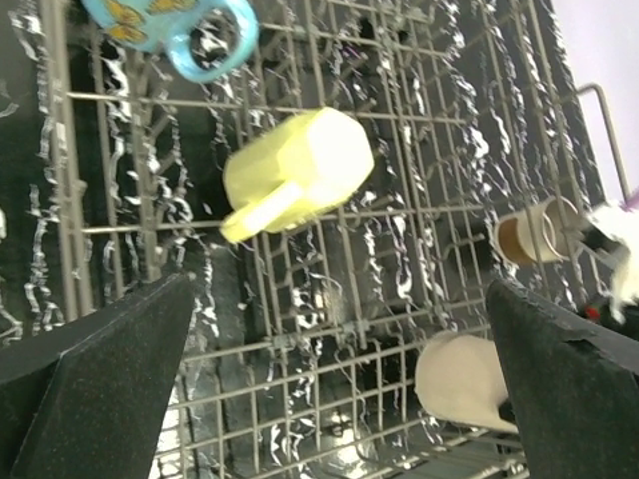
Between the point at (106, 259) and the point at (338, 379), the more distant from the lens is the point at (338, 379).
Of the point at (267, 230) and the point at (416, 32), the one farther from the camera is the point at (416, 32).
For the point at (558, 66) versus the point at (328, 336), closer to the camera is the point at (328, 336).
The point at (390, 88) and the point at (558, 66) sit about 14 inches from each other.
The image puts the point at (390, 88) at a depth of 25 inches.
